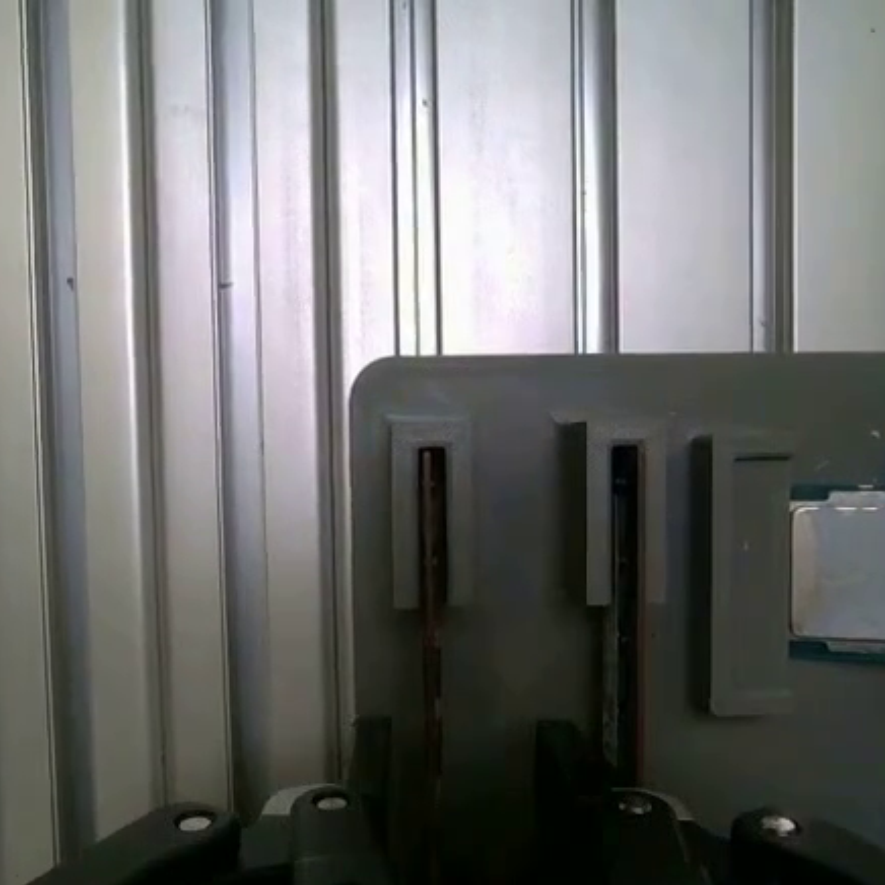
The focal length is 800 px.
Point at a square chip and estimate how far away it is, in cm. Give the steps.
Location: (879, 553)
Opposite edges: (878, 488), (878, 662)
Size in pixels = 662 − 488 = 174 px
Actual size ≈ 3.7 cm
Distance = focal length × actual size ÷ size in pixels = 800 × 3.7 ÷ 174 = 17.0 cm
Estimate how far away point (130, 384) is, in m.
0.176
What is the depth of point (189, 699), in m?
0.180
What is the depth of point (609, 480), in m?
0.155
